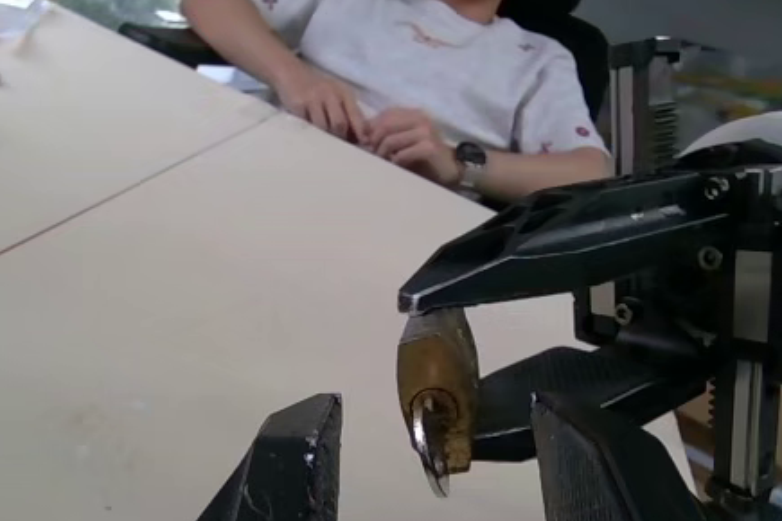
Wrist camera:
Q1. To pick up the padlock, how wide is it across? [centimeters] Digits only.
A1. 1.3

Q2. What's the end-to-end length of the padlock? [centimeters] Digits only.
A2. 2.7

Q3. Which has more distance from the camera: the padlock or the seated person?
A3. seated person

